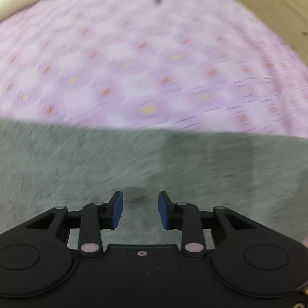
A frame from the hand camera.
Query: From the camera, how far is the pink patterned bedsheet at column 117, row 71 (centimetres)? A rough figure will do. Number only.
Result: 22
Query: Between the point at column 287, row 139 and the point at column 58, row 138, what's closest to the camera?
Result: point at column 58, row 138
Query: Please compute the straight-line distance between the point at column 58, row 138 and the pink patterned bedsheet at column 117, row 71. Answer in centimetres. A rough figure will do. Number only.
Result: 12
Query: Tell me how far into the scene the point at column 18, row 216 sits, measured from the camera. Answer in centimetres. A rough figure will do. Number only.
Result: 15
